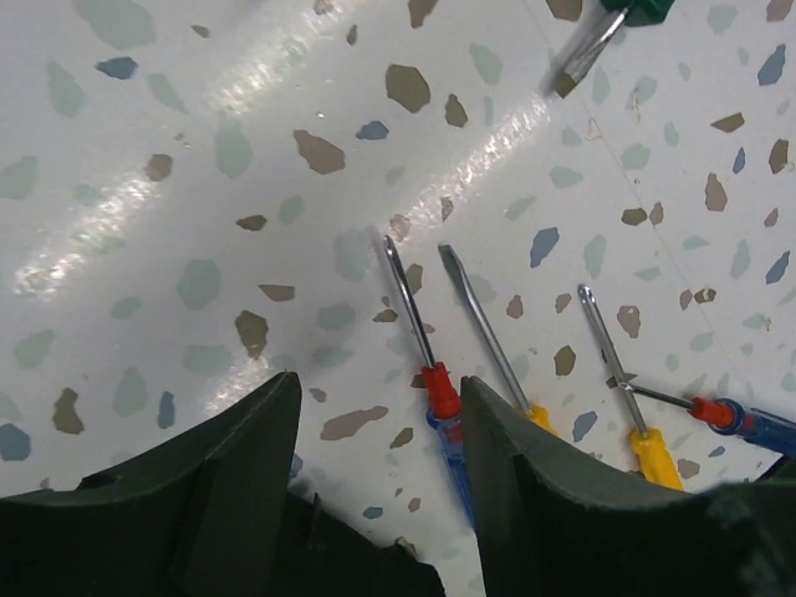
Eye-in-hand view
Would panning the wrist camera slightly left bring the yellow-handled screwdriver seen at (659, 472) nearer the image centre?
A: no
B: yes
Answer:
A: no
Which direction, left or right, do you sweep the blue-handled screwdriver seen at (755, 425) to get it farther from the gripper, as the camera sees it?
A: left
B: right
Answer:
B: right
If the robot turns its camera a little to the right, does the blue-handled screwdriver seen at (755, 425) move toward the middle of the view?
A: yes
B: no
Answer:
A: yes
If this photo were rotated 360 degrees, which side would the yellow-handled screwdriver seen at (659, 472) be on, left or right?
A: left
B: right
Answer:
B: right
